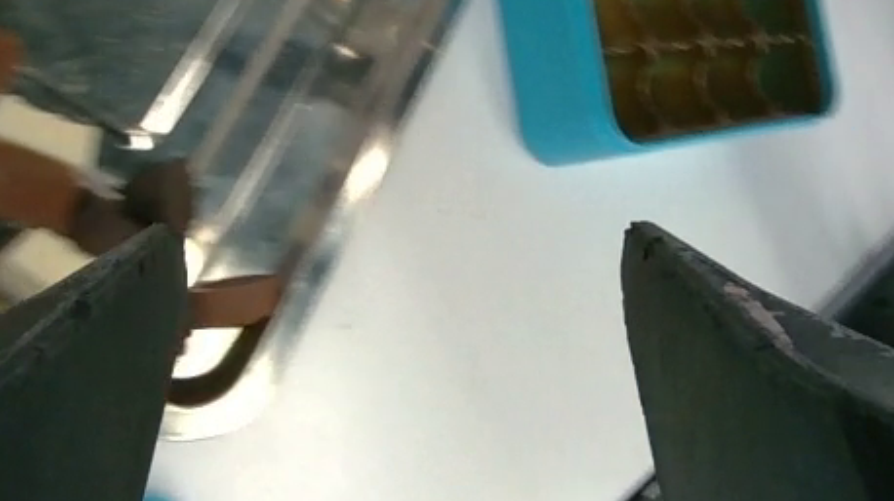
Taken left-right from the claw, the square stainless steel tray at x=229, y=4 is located 0.07 m to the left.
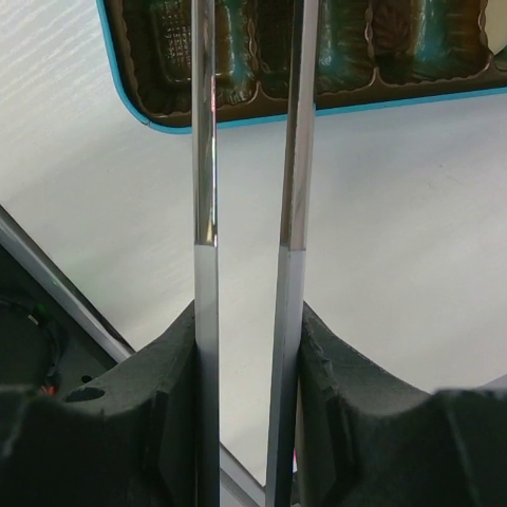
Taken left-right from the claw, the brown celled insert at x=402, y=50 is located 0.06 m to the right.
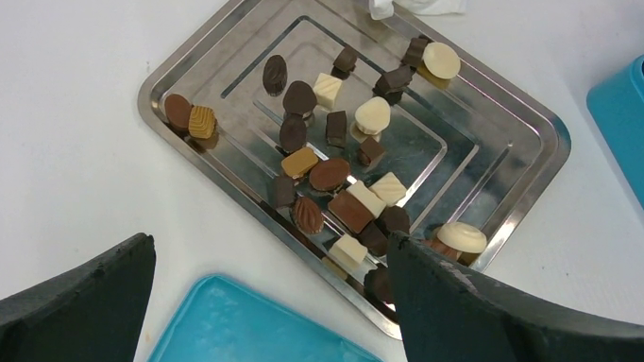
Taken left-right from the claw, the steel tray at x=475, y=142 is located 0.19 m to the right.
